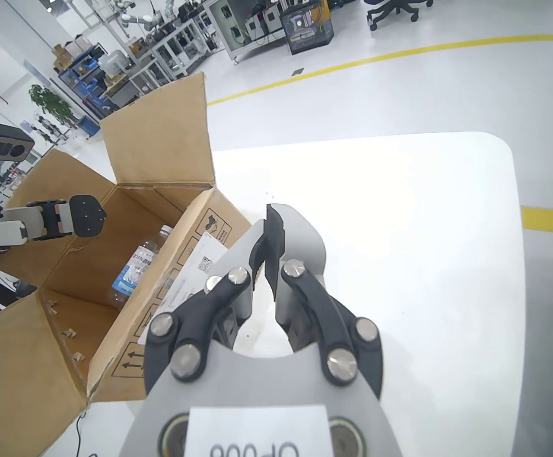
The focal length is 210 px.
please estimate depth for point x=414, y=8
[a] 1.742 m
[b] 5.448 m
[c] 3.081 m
a
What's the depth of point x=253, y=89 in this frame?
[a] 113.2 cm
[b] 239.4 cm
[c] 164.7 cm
b
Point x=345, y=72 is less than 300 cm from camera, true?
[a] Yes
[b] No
a
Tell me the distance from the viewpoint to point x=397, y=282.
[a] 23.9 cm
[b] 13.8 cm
a
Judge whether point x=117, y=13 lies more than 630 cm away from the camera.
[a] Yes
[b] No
b
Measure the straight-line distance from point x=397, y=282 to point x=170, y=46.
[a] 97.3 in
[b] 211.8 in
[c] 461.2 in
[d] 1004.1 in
b
